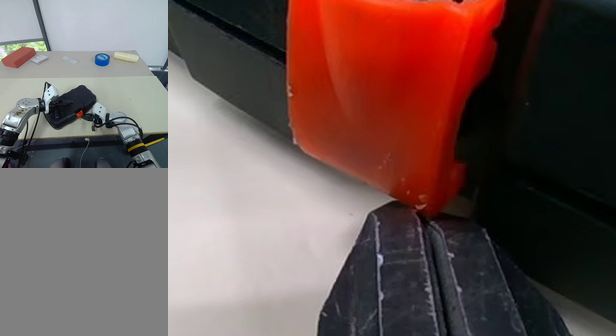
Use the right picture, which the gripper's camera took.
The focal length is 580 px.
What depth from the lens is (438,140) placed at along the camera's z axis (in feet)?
0.247

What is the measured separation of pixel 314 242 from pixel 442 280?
42mm

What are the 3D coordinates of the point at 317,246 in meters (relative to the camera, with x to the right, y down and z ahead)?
(-0.014, 0.015, 0.108)

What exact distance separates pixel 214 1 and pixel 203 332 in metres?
0.060

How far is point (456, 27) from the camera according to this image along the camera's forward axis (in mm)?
66

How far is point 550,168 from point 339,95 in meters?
0.031

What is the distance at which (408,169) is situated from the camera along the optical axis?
82mm

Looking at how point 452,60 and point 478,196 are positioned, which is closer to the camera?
point 452,60

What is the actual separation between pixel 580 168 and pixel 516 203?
1.4cm

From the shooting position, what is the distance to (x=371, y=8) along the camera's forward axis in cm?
6.8

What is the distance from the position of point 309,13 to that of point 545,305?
4.6cm

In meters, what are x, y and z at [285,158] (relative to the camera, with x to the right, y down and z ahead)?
(-0.023, -0.002, 0.124)

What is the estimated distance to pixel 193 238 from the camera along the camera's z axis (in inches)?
4.30

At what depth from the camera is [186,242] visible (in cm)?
10.9

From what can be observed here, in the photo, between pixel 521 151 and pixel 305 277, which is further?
pixel 305 277

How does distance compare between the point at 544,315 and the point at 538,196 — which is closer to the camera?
the point at 544,315

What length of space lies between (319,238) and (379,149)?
0.034m

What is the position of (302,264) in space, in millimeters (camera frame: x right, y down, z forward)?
(-16, 18, 106)

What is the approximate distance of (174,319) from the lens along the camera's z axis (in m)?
0.098

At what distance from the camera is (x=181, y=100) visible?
0.135m

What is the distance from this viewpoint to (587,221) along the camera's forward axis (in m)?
0.083

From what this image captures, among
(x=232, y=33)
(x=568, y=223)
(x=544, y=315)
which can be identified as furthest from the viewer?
(x=232, y=33)

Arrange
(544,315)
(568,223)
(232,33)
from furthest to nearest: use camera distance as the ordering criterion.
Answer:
(232,33), (568,223), (544,315)
